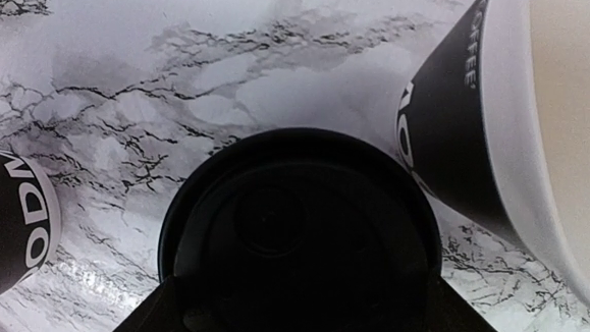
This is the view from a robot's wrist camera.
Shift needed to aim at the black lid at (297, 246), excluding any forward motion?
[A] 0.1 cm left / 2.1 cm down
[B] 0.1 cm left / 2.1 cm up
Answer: [B]
